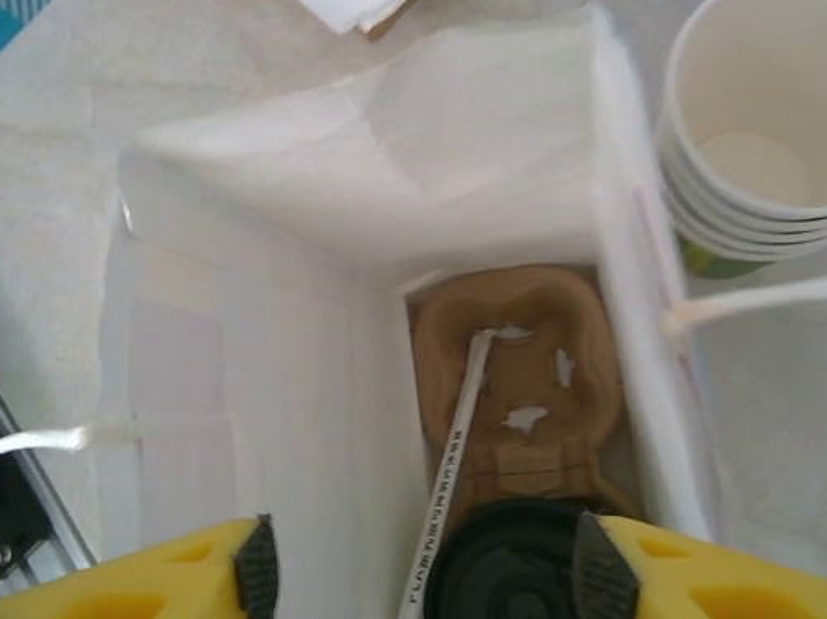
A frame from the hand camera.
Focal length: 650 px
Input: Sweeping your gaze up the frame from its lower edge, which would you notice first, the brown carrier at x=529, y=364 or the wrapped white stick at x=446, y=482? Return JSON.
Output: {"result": "the wrapped white stick"}
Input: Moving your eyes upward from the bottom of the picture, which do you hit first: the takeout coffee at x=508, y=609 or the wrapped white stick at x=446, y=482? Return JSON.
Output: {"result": "the takeout coffee"}
